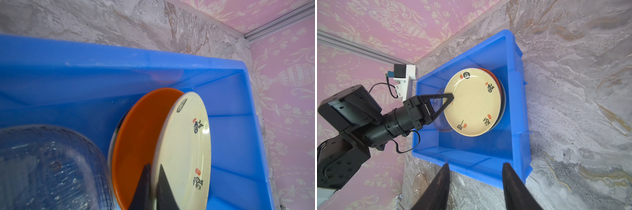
How far is the cream plate @ (185, 145) displaced sideways from the gripper fingers, in cm? Number only. Positive means right.
4.0
what's the forward distance to the cream plate @ (185, 145) from the fingertips along the gripper's axis
(Unit: cm) Number only.
5.1
